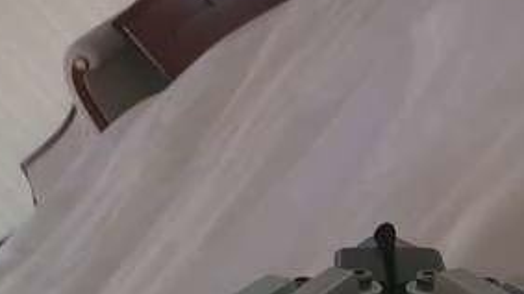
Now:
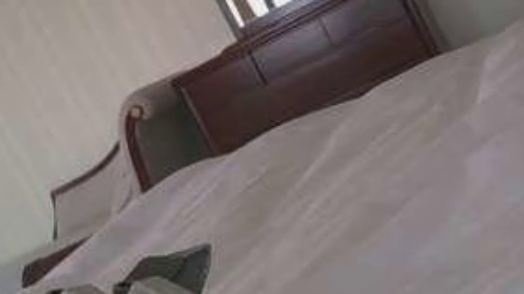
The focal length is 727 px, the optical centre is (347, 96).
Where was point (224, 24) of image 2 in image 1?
out of view
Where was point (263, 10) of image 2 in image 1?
out of view
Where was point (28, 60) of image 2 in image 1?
out of view
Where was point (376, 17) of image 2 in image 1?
out of view
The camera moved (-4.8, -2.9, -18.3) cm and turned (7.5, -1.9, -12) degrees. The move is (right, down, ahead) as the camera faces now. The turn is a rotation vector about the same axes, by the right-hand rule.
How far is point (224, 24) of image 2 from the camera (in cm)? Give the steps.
Same point in image 1: out of view, so can't triangulate
Depth by eye ≈ 368.2 cm
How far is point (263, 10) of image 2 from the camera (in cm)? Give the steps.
Same point in image 1: out of view, so can't triangulate
Depth by eye ≈ 362.8 cm
